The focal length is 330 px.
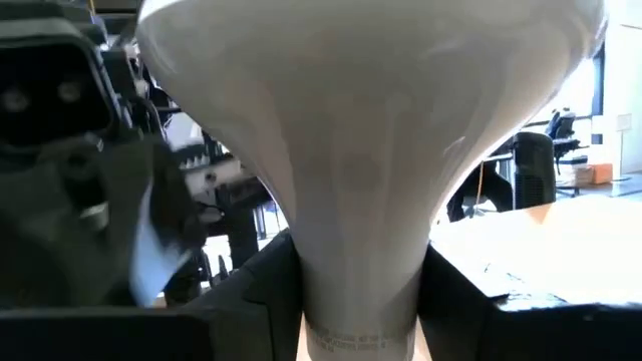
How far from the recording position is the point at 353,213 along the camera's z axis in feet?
0.217

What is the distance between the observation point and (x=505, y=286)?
63mm

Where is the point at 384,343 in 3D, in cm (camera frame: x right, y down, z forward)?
(1.5, 4.2, 8.3)

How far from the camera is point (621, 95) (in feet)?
11.630

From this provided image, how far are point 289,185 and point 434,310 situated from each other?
0.049 metres

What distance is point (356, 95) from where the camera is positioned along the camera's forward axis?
2.04 inches

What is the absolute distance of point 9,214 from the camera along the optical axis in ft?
0.360

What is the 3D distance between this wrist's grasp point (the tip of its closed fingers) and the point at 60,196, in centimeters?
11.0

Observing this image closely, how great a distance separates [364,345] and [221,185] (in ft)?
0.426

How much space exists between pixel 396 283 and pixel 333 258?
1.7 centimetres

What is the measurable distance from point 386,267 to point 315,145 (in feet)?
0.113

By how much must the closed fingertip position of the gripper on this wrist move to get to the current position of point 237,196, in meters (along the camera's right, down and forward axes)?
(-0.065, -0.010, 0.086)

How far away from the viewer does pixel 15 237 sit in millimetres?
109

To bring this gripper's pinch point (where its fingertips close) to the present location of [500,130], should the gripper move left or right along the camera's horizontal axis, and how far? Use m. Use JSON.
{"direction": "right", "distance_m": 0.022}

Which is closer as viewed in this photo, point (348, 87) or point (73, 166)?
point (348, 87)

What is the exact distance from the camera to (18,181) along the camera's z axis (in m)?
0.116

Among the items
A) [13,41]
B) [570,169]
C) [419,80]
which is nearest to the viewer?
[419,80]

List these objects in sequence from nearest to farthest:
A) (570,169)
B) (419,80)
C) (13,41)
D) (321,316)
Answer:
(419,80) → (321,316) → (13,41) → (570,169)

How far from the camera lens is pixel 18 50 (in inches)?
5.05

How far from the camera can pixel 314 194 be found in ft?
0.214

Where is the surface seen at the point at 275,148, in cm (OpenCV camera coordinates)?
(-1.0, -0.6, 6.1)

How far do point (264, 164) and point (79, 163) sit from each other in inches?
4.43

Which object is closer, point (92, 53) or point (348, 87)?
point (348, 87)

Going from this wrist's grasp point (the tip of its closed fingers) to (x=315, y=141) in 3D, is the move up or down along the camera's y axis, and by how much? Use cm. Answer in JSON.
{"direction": "up", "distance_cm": 2.5}

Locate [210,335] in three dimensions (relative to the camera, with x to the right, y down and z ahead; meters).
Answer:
(-0.013, 0.018, 0.037)

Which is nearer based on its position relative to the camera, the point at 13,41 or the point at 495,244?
the point at 13,41

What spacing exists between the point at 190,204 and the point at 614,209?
1.166 meters
